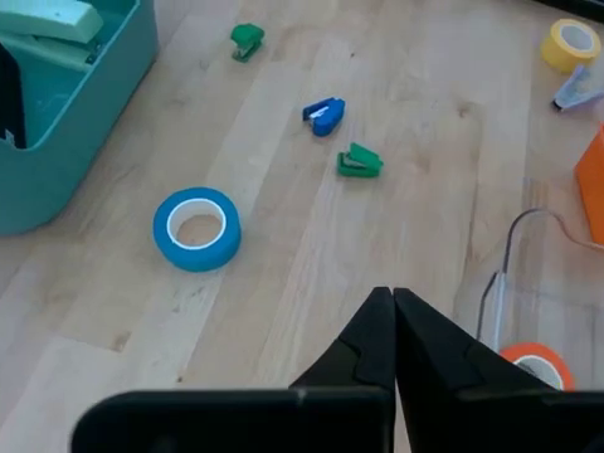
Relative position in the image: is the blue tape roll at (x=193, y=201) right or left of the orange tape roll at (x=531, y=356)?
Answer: left
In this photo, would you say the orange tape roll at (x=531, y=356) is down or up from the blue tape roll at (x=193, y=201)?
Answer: down
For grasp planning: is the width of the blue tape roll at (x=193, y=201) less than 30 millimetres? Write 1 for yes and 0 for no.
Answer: 0
